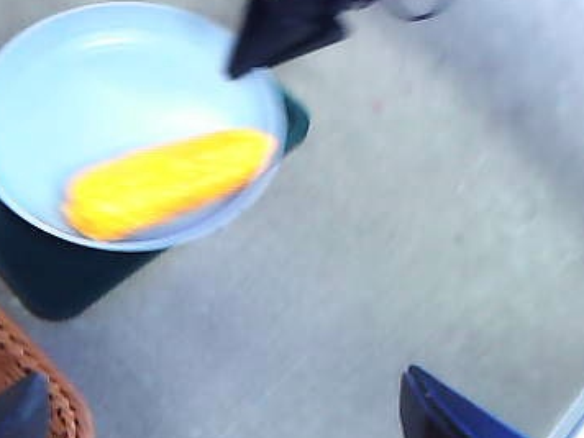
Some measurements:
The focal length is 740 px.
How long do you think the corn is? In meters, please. 0.162 metres
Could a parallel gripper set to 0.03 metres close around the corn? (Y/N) N
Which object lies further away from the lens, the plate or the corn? the plate
